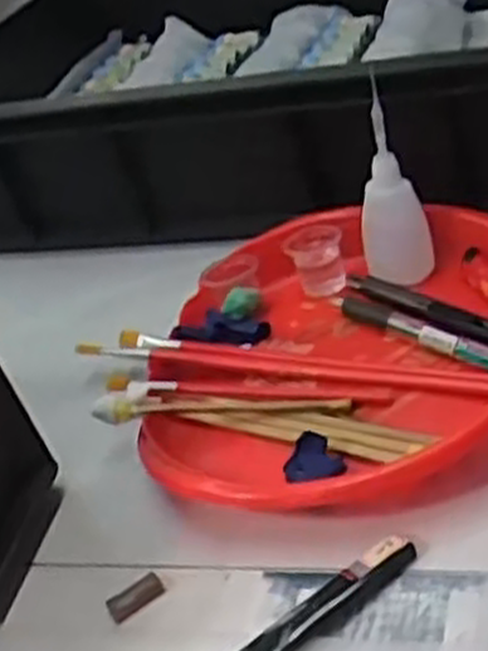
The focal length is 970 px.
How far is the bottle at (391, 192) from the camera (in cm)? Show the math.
Edge pixels: (373, 66), (403, 286)
True size ≈ 13.8 cm
Size in the image = √((403 - 373)² + (286 - 66)²) = 222 px
Depth = focal length × true size / size in the image = 970 × 13.8 / 222 = 60.3 cm
